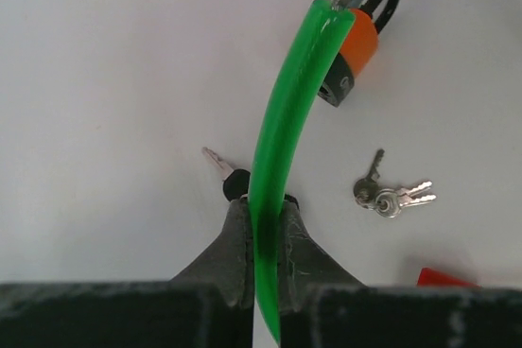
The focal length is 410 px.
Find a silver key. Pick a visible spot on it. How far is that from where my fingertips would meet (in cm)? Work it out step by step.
Where the fingertips would meet: at (268, 211), depth ≈ 14.9 cm
Silver key: at (393, 200), depth ≈ 22.7 cm
Forward = object depth − fingertip depth = 22.7 − 14.9 = 7.8 cm
Right of the fingertips ≈ 6.9 cm
Down from the fingertips ≈ 0.3 cm
Distance = √(forward² + right² + down²) = √(7.8² + 6.9² + 0.3²) = 10.4 cm
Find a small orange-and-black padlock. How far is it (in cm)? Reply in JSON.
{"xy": [359, 45], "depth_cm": 21.2}
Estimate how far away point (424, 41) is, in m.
0.23
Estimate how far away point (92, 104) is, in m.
0.32
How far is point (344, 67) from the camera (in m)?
0.21
